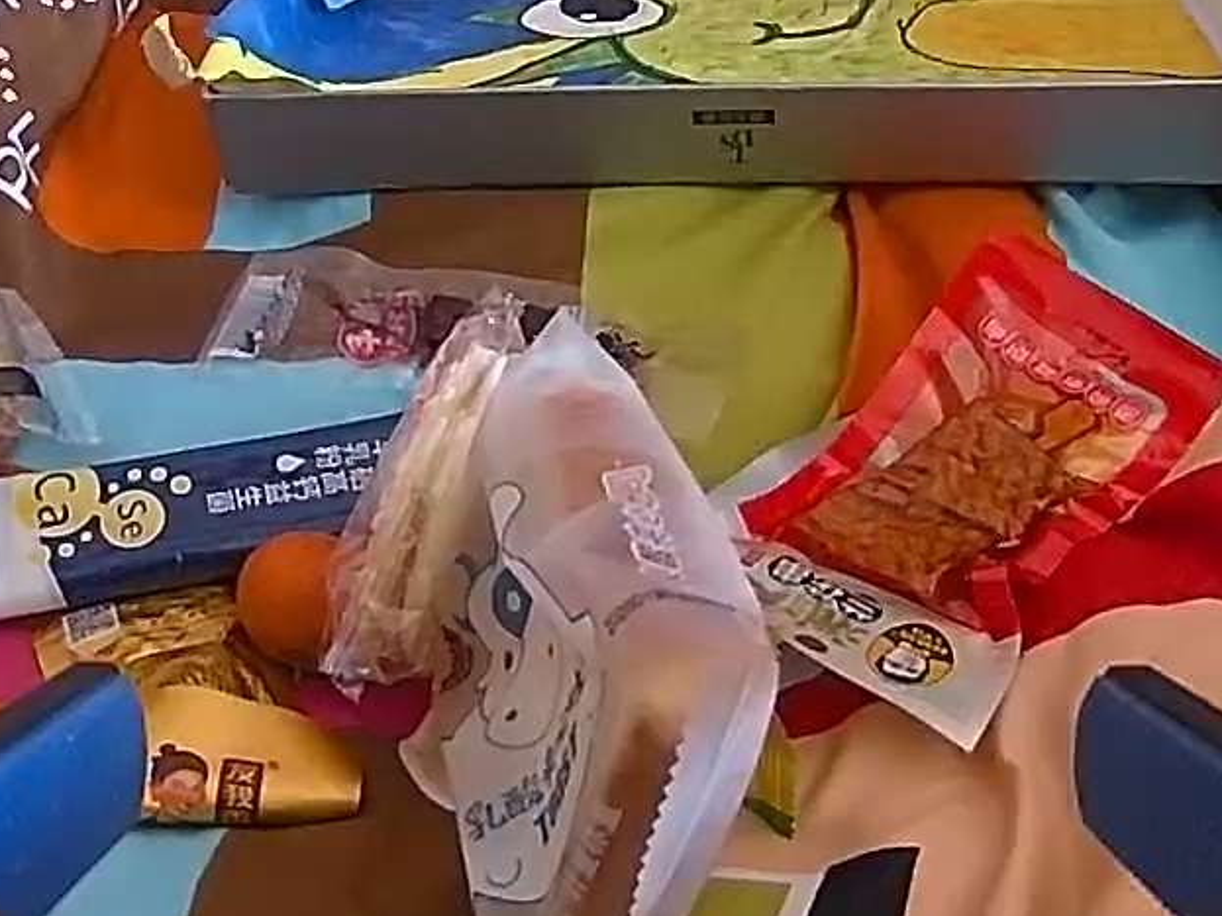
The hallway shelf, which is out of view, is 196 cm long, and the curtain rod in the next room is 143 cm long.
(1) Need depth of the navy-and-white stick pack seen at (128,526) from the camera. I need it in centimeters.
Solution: Somewhere near 34.6 cm.
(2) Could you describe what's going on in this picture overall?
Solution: Several packaged snacks and a small round fruit are scattered over a colourful patterned fabric, with a cartoon-printed bread bag in the middle. A silvery box with a bright drawing on top lies behind them. Two gripper jaws poke in at the lower left and right.
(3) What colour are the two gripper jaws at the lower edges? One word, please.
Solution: Blue
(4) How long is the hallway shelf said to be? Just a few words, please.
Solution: 196 cm long
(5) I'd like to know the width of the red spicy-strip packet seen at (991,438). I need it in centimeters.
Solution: Around 6.8 cm across.
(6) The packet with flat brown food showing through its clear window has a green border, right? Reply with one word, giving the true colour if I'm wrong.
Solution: Red
